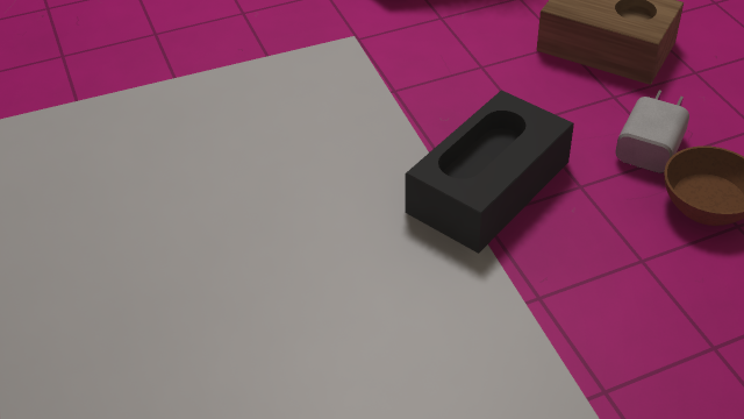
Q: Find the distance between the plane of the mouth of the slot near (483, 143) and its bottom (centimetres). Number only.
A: 1.3
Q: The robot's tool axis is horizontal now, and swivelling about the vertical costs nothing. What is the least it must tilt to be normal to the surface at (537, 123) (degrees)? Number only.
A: 90
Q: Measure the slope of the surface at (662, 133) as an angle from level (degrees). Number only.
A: 1
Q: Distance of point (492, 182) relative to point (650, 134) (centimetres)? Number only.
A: 10.0
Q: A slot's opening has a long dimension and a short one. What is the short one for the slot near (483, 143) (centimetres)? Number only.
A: 2.3
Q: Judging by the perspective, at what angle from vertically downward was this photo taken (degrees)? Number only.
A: 45
